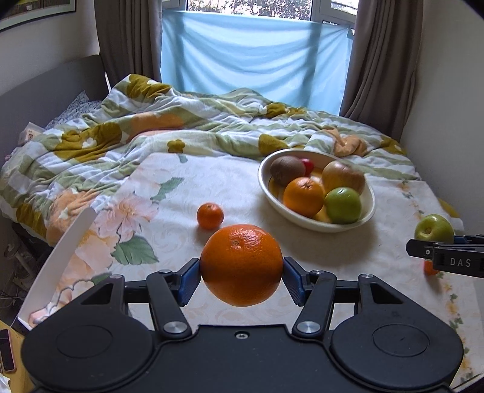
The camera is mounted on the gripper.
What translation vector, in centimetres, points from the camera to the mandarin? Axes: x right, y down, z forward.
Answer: (-4.0, 0.5, 28.9)
